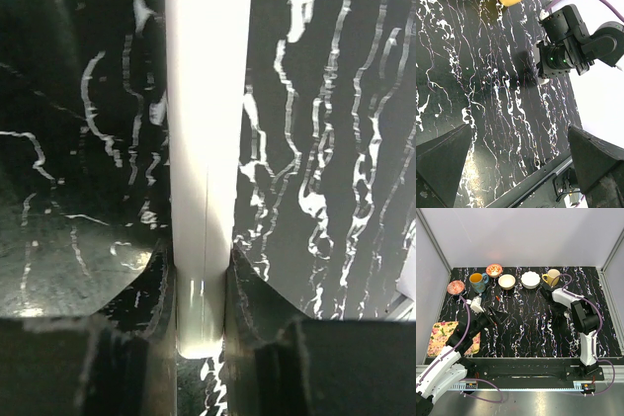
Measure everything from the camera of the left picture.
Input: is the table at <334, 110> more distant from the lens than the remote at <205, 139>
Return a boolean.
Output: True
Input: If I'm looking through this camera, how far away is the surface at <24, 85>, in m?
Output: Its depth is about 0.111 metres.
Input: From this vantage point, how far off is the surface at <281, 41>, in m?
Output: Around 0.165 metres.
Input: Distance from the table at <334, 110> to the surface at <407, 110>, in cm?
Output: About 8.9 centimetres.
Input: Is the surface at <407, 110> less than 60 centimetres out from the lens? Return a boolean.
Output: True
